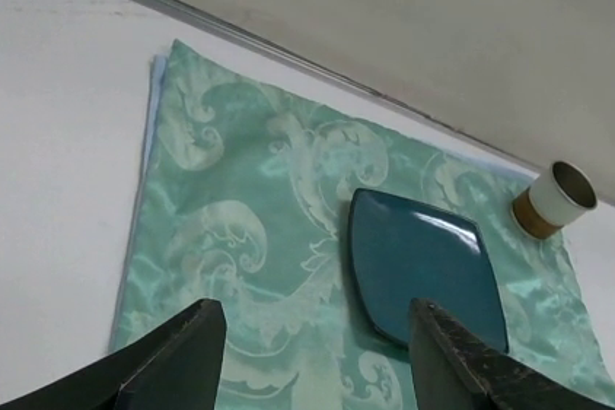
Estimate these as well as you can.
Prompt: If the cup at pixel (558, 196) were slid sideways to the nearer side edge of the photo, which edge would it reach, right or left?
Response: right

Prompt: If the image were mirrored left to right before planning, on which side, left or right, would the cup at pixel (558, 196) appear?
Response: left

